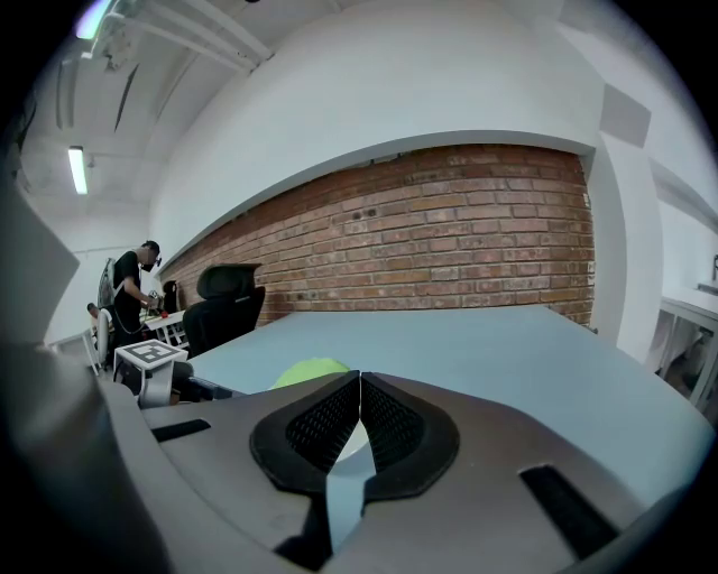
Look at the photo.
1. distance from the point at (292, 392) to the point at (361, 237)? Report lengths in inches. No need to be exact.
The distance separating the point at (292, 392) and the point at (361, 237) is roughly 28 in.
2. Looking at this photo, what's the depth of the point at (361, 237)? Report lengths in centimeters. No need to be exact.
The point at (361, 237) appears at a camera distance of 72 cm.
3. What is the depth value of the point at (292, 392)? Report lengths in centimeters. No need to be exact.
From the viewpoint of this photo, the point at (292, 392) is 7 cm away.
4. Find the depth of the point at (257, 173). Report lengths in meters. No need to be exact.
Seen from the camera, the point at (257, 173) lies at a depth of 0.71 m.
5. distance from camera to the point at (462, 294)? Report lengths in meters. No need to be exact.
The distance between the lens and the point at (462, 294) is 0.62 m.
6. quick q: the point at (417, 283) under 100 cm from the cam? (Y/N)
Y
